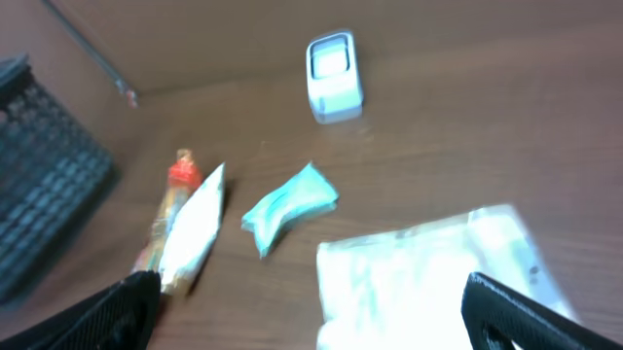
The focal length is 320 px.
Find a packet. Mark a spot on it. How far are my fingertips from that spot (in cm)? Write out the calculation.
Where the fingertips would meet: pixel (308, 289), depth: about 9.5 cm
Packet: pixel (304, 198), depth: about 44.6 cm
Ahead = object depth - fingertip depth = 44.6 - 9.5 = 35.1 cm
Right of the fingertips: about -0.6 cm
Down from the fingertips: about 0.0 cm
Straight-line distance = sqrt(ahead^2 + right^2 + down^2) = sqrt(35.1^2 + (-0.6)^2 + 0.0^2) = 35.1 cm
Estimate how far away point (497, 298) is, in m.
0.077
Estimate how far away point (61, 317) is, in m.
0.066
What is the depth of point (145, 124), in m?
0.854
